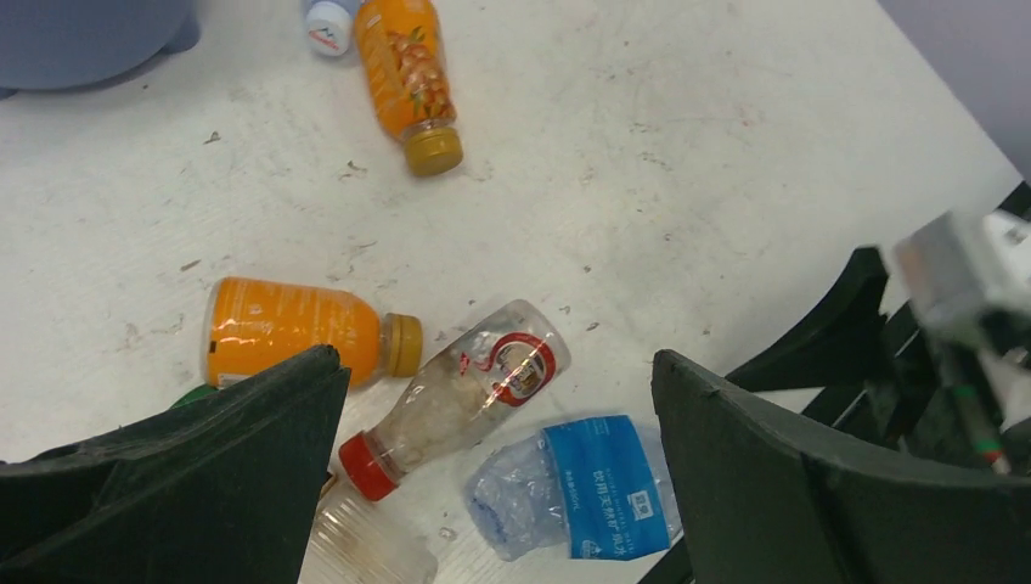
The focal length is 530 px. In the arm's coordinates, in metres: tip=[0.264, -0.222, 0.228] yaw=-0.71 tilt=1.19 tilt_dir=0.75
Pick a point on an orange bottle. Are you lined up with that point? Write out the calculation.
Orange bottle: at (270, 319)
Going straight down, the gripper lands at: (431, 408)
Offset right in the image ~ -0.090 m
Offset up in the image ~ 0.043 m
Image right, in the arm's axes = (cos(yaw), sin(yaw)) = (cos(-0.71), sin(-0.71)) = (0.758, -0.652)
Image up, in the arm's axes = (-sin(yaw), cos(yaw)) = (0.652, 0.758)
Move = offset right * image right + offset up * image up = -0.090 * (0.758, -0.652) + 0.043 * (0.652, 0.758) = (-0.040, 0.091) m
Goal = tip + move = (0.264, -0.222) + (-0.040, 0.091) = (0.224, -0.131) m
Length of the move = sqrt((-0.040)**2 + 0.091**2) = 0.099 m
Lined up (within 0.02 m)? 0.099 >= 0.02, so no
